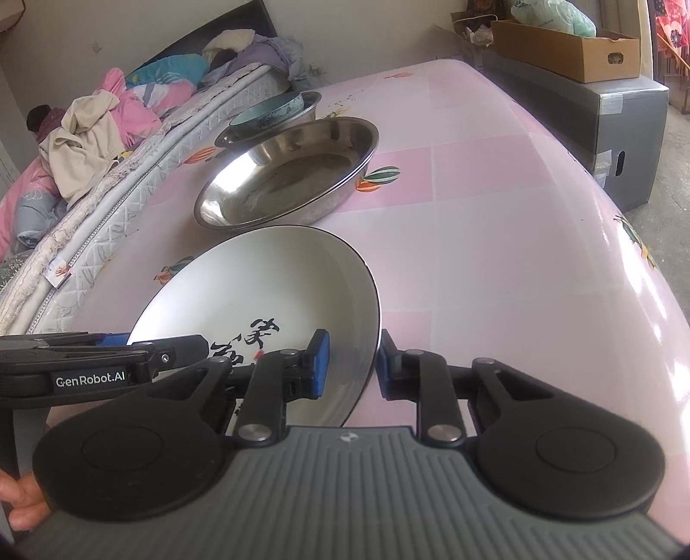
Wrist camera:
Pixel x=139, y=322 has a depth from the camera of 183 millimetres.
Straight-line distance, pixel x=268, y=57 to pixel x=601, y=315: 1732 millimetres.
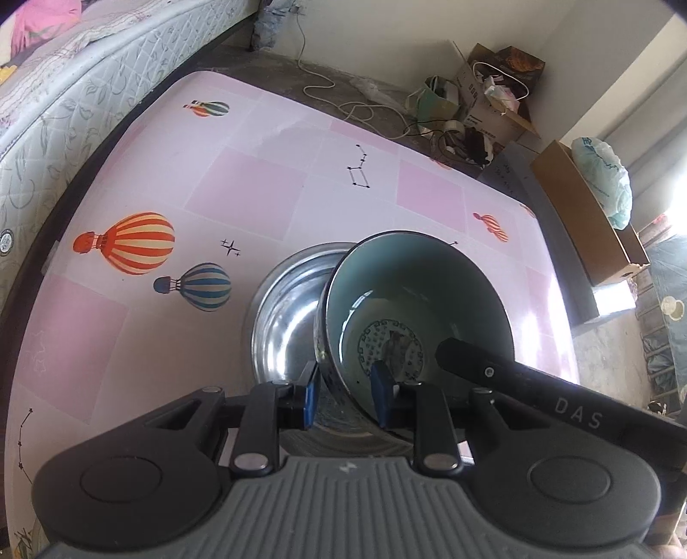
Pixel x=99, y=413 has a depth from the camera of 163 millimetres.
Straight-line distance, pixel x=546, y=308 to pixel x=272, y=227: 358 millimetres.
